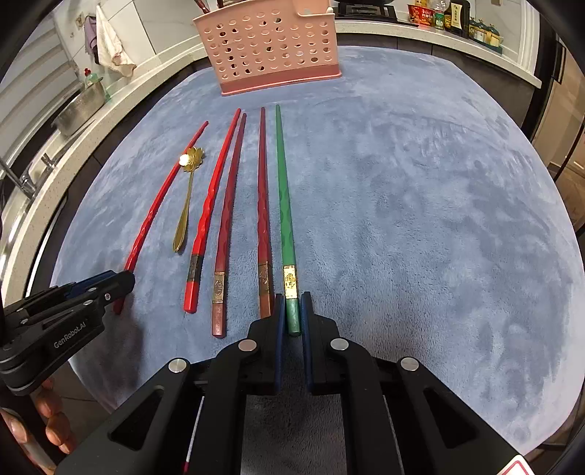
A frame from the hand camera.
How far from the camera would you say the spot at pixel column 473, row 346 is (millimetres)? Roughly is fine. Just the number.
89
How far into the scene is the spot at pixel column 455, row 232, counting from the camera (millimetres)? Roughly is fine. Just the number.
123
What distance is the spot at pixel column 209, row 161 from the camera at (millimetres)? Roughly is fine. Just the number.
201
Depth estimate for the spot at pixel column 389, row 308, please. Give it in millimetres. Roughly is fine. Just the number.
112
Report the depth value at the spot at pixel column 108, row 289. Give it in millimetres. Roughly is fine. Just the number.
120
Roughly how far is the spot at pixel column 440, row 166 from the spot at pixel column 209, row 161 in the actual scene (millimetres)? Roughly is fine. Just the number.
211
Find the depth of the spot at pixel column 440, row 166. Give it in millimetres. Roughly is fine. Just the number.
151
